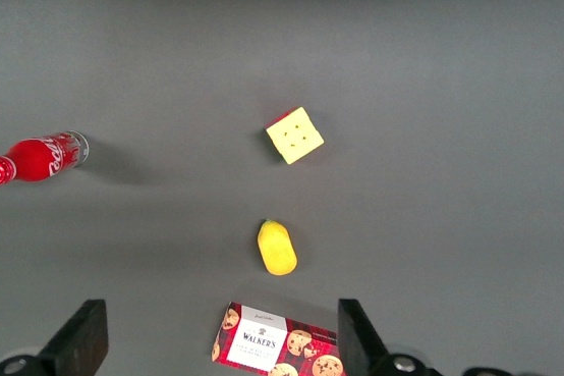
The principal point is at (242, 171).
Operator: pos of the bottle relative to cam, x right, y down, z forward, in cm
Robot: (-22.5, -1.2, 41.8)
